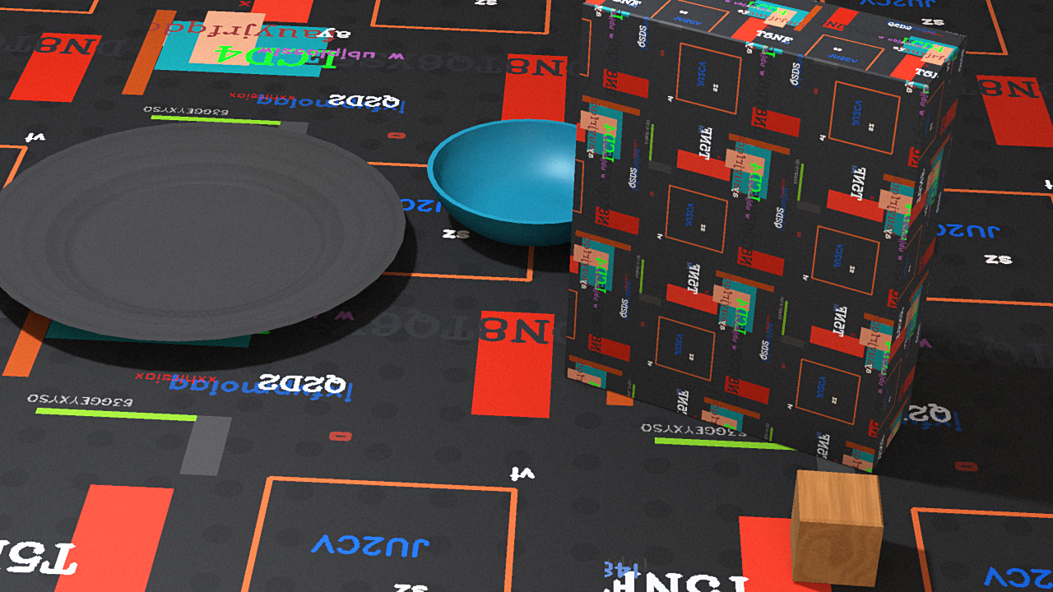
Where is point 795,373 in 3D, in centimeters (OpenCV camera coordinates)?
(12.6, 3.6, 100.2)

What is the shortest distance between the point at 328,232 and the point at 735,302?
267 mm

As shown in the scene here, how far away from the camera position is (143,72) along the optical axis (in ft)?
4.36

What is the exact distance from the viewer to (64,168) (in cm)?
119.8

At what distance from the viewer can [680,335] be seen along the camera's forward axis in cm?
102.2

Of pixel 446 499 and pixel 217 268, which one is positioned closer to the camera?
pixel 446 499

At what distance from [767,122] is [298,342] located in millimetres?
284

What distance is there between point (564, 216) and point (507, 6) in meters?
0.28

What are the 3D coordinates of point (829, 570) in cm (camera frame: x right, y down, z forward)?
(13.3, 12.0, 93.7)

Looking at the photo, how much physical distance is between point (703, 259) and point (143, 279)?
31.3 centimetres

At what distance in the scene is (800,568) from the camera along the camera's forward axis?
93.8 centimetres

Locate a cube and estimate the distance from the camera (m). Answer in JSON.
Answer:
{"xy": [836, 528], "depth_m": 0.924}

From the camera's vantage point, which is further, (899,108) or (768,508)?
(768,508)

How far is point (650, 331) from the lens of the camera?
3.378 feet

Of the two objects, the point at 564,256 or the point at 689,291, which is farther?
the point at 564,256

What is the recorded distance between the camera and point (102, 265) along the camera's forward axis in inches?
44.70

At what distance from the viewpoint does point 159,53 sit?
1353mm

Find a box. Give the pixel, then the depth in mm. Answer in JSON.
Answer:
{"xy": [759, 213], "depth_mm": 968}

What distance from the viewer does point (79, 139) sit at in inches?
49.48
